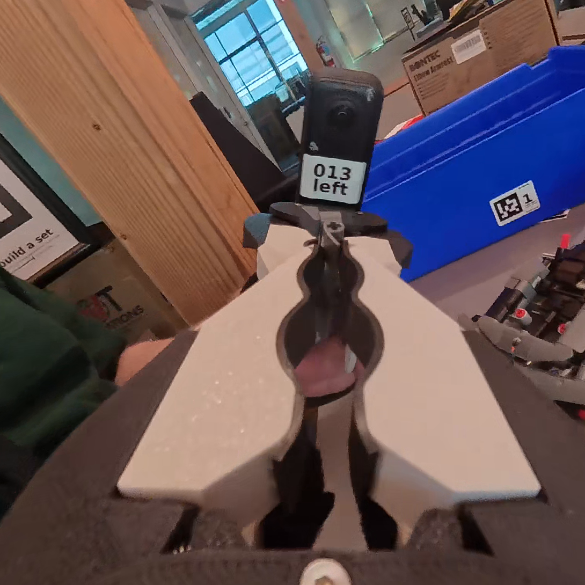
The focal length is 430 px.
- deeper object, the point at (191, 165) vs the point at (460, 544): the point at (191, 165)
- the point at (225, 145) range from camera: 1394 mm
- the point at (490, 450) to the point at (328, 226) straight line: 99 mm
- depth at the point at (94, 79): 605 mm
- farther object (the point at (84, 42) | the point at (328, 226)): the point at (84, 42)
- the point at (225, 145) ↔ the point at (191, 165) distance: 771 mm
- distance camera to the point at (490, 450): 67 mm
